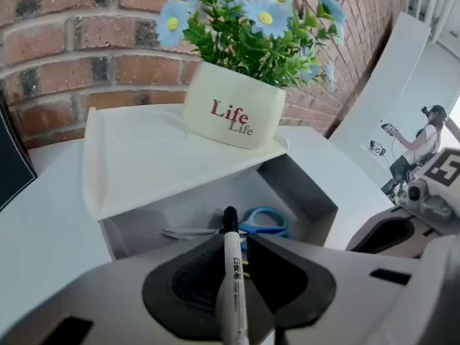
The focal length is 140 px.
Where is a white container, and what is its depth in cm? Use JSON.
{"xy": [232, 108], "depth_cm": 13.5}
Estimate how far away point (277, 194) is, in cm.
22.6
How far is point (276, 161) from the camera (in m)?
0.23
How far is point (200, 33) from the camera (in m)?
0.10
